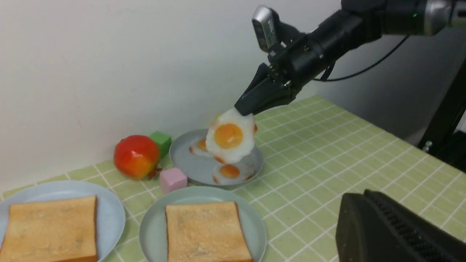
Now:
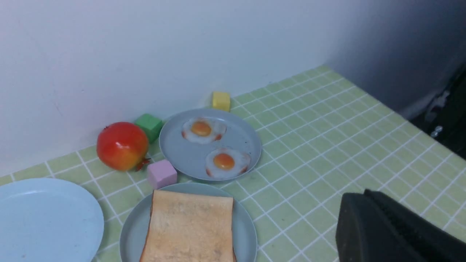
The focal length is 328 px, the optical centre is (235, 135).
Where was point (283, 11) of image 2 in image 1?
hidden
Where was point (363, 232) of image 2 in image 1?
on the gripper
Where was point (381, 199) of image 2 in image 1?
on the gripper
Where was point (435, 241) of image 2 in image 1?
on the gripper
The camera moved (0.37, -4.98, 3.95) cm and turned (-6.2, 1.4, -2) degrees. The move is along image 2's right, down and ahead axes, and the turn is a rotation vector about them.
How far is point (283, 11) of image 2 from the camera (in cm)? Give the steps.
In image 1: hidden, so can't triangulate
Depth by eye ≈ 70.6 cm
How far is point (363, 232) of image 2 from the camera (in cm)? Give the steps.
In image 1: it moves with the camera, so can't triangulate
Depth by eye ≈ 9.1 cm
